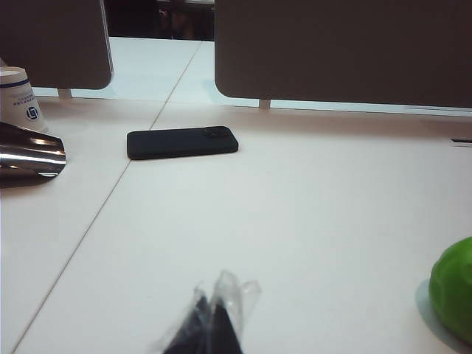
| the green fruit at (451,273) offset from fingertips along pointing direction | 114 millimeters. |
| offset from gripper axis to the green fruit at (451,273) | Right: 158 millimeters, then down: 97 millimeters. |
